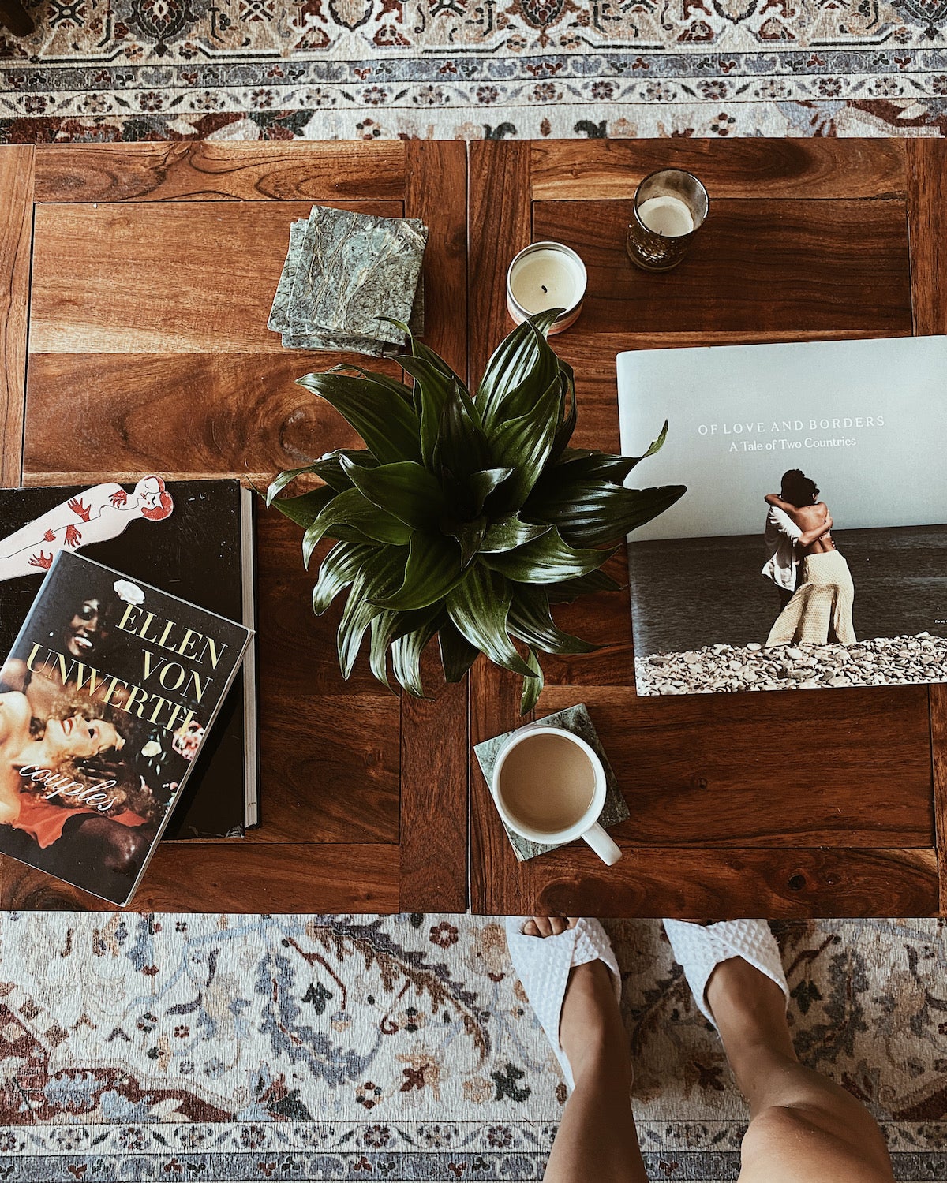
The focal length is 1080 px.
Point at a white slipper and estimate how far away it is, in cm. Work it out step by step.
Pixel: (555, 970)
Edge pixels: (560, 932), (570, 1088)
Span in the image = √((570 - 560)² + (1088 - 932)²) = 156 px
Physical span ≈ 17.5 cm
Distance from the camera = focal length · physical span / span in the image = 1080 · 17.5 / 156 = 121.2 cm
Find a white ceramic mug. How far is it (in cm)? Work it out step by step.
Pixel: (582, 821)
Edge pixels: (509, 737), (612, 863)
Span in the image = √((612 - 509)² + (863 - 737)²) = 163 px
Physical span ≈ 11.9 cm
Distance from the camera = focal length · physical span / span in the image = 1080 · 11.9 / 163 = 78.8 cm
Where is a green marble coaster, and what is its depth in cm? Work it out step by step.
Pixel: (591, 737)
Edge pixels: (546, 717), (563, 844)
Span in the image = √((563 - 546)² + (844 - 717)²) = 128 px
Physical span ≈ 9.9 cm
Distance from the camera = focal length · physical span / span in the image = 1080 · 9.9 / 128 = 83.5 cm
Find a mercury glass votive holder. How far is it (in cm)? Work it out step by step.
Pixel: (665, 219)
Edge pixels: (644, 270), (684, 172)
Span in the image = √((684 - 644)² + (270 - 172)²) = 106 px
Physical span ≈ 8.3 cm
Distance from the camera = focal length · physical span / span in the image = 1080 · 8.3 / 106 = 84.6 cm
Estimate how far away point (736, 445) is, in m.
0.823
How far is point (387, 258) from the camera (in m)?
0.850
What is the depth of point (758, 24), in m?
1.323
